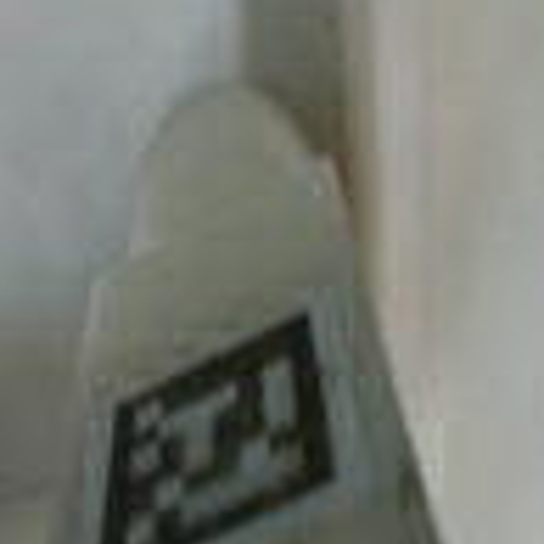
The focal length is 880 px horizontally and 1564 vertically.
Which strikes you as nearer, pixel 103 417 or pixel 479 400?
pixel 103 417

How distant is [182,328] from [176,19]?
0.049 metres

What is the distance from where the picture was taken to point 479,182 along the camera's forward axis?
11.8cm

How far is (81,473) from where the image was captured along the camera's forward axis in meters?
0.084

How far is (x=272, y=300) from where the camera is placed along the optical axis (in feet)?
0.306

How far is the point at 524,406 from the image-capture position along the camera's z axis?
0.410ft

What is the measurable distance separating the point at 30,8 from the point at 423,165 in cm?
6.1

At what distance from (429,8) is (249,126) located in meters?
0.032

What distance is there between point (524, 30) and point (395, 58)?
0.016m

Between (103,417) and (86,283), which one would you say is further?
(86,283)

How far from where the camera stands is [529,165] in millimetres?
119

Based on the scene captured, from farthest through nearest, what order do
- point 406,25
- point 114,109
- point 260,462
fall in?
1. point 114,109
2. point 406,25
3. point 260,462

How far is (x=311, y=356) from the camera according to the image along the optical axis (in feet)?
0.279

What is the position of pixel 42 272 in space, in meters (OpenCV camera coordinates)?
(-0.037, 0.000, 0.141)

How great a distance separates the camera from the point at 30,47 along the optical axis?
13.4 centimetres

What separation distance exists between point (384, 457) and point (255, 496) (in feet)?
0.035

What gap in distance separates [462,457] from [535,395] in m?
0.011

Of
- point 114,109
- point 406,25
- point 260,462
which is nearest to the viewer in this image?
point 260,462

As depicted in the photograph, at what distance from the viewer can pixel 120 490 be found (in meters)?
0.081

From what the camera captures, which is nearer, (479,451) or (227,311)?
(227,311)

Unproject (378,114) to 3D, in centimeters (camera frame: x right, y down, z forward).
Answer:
(1.4, -1.1, 11.5)

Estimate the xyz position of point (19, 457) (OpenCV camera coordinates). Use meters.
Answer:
(-0.042, 0.018, 0.146)

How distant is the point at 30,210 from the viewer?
139 mm
